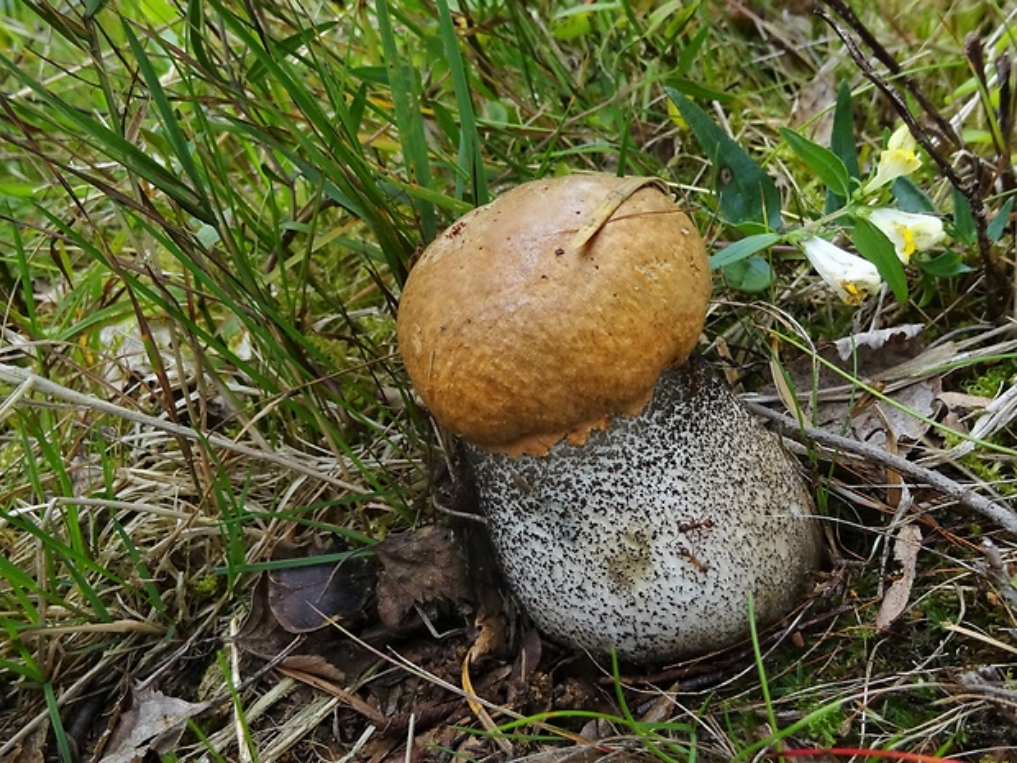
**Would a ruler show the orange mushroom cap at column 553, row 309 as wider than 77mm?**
No

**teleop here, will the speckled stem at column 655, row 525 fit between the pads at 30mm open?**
No

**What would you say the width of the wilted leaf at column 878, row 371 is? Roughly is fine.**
~30mm

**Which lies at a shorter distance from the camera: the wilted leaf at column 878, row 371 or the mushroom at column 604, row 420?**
The mushroom

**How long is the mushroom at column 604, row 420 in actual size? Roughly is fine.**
~80mm

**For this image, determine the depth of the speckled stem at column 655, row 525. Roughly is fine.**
~206mm

